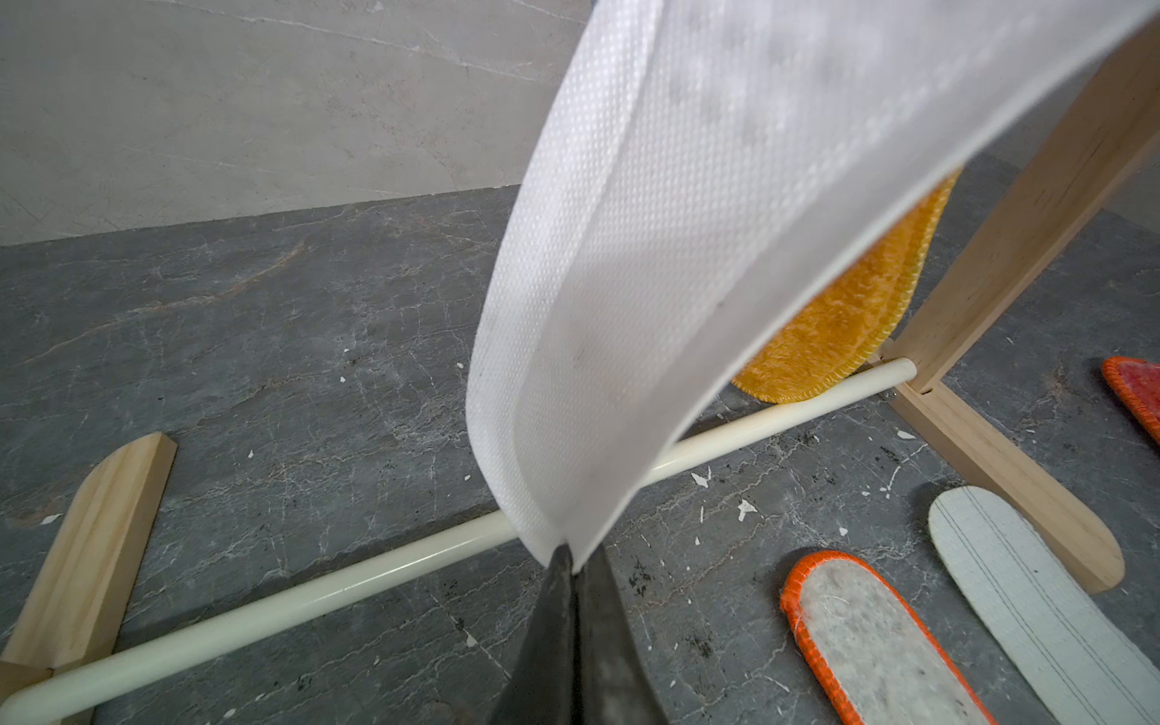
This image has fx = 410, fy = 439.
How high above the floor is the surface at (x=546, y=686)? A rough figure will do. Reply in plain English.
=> Its height is 5 inches.
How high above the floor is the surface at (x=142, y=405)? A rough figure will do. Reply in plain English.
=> It's 0 inches up.
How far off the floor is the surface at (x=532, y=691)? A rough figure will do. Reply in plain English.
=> Its height is 5 inches.
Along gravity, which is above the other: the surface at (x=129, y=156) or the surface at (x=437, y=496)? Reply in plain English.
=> The surface at (x=129, y=156) is higher.
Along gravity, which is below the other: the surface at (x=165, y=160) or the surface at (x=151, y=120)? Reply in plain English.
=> The surface at (x=165, y=160) is lower.
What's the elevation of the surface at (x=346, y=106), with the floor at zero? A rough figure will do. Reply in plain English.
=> It's 3 inches up.
